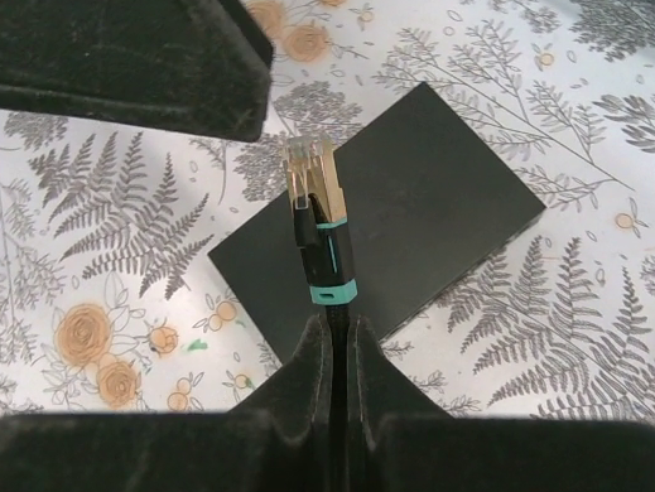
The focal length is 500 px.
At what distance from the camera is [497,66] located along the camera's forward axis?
300 millimetres

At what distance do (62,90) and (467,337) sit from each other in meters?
0.23

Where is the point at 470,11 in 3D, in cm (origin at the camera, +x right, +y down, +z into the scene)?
(9.0, -14.8, 31.3)

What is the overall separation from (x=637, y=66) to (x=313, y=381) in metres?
0.29

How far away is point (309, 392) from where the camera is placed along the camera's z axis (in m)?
0.09

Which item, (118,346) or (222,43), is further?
(118,346)

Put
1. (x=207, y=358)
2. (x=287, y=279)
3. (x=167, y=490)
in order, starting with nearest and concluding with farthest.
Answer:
(x=167, y=490) → (x=287, y=279) → (x=207, y=358)

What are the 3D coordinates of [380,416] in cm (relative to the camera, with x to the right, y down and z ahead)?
(0.8, 2.7, 7.6)

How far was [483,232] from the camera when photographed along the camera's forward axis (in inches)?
9.96

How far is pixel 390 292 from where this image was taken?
0.26m

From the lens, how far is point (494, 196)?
256 mm

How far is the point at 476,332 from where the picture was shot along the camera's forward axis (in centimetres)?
26.6

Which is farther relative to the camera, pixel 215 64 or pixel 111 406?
pixel 111 406

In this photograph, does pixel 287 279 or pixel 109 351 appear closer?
pixel 287 279

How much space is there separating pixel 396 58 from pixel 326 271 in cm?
23.0

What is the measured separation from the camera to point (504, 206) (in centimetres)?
25.4

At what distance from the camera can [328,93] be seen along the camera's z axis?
321 mm

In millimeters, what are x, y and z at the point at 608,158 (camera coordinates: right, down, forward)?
(158, -49, 272)

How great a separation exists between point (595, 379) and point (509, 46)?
0.20 metres

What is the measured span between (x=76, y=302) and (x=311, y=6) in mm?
251

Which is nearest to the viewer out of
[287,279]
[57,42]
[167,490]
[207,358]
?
[167,490]

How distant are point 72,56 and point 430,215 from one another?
206 mm

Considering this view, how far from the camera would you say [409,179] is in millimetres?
268
